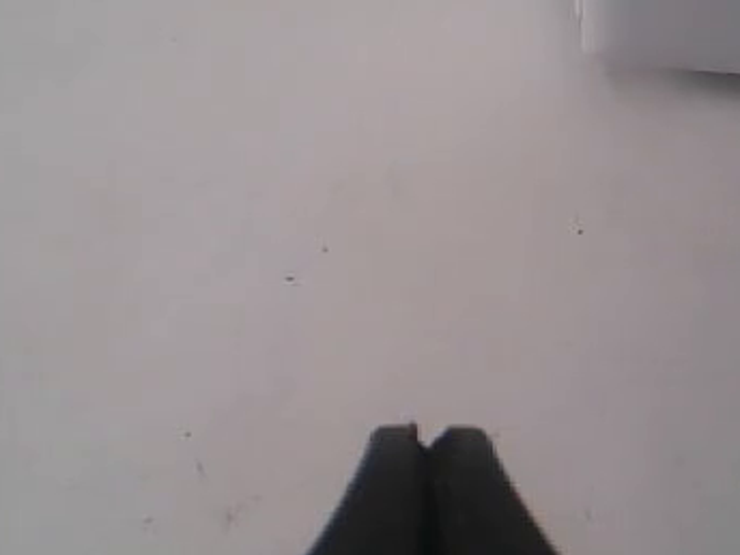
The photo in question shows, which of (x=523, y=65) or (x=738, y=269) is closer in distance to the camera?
(x=738, y=269)

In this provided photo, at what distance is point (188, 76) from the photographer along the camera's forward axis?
16.38 inches

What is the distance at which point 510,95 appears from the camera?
14.94 inches

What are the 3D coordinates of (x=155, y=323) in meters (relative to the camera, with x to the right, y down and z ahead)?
(-0.064, 0.014, 0.321)

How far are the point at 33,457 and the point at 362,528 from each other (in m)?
0.22

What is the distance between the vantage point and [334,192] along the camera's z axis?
353 millimetres

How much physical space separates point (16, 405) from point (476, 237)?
0.14 m

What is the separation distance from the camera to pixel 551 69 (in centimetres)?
38.8

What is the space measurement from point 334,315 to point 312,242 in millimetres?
34

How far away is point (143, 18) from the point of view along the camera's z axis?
452 millimetres

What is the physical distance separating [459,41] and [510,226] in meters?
0.11

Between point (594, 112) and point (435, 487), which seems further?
point (594, 112)

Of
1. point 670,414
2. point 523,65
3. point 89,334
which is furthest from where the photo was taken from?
point 523,65

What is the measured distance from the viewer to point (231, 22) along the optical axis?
44.2cm

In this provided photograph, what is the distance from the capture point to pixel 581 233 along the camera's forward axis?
324 millimetres

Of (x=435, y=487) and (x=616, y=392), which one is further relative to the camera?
(x=616, y=392)

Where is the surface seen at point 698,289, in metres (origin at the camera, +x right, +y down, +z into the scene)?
(0.094, 0.003, 0.302)

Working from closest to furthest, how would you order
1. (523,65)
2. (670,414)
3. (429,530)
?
(429,530) → (670,414) → (523,65)

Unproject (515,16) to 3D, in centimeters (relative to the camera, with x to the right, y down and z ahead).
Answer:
(5.8, -10.4, 41.6)

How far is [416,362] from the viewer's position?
29.7cm

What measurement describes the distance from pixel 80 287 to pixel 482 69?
166 millimetres

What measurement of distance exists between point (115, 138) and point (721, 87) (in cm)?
21.9

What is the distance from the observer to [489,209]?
0.34 m
